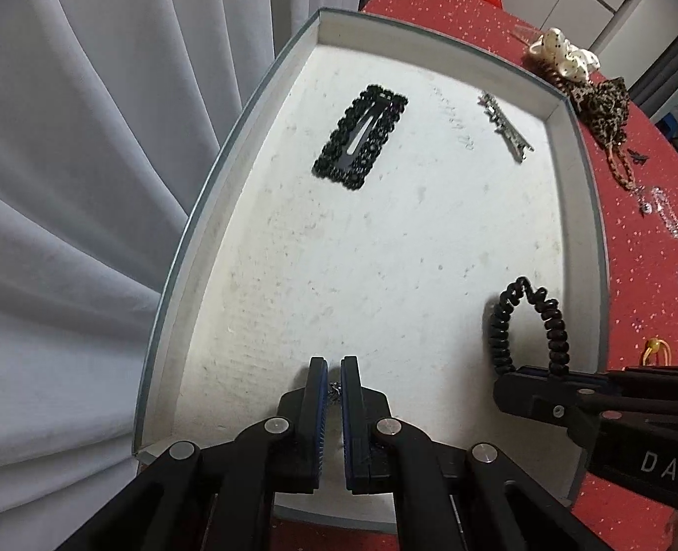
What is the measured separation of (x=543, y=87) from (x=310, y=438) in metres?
0.281

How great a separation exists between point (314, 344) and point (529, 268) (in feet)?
0.426

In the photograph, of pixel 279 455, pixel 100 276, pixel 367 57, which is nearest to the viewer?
pixel 279 455

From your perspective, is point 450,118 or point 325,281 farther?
point 450,118

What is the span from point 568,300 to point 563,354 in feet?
0.226

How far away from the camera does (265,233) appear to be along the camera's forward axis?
0.483 feet

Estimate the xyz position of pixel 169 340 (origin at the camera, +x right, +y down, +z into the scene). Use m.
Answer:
(-0.069, 0.026, 0.109)

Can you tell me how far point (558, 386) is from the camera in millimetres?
95

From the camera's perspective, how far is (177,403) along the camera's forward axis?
0.402 feet

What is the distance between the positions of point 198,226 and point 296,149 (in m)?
0.076

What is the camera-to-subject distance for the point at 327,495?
4.48 inches

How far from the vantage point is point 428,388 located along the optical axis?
0.438 ft

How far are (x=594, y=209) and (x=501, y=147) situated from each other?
3.04 inches

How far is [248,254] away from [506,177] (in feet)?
0.540

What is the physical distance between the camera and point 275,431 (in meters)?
0.074

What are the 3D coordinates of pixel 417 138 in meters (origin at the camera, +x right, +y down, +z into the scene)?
(0.048, -0.084, 0.171)

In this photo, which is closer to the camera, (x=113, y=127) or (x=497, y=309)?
(x=497, y=309)

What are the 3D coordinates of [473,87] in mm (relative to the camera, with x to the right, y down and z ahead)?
(108, -152, 196)

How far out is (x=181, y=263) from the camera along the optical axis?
11.0cm

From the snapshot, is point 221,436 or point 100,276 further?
point 100,276

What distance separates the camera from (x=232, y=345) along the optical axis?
132 millimetres

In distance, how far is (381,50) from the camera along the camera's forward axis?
0.192 metres

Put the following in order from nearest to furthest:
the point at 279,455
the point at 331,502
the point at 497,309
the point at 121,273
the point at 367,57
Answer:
the point at 279,455 → the point at 331,502 → the point at 497,309 → the point at 367,57 → the point at 121,273
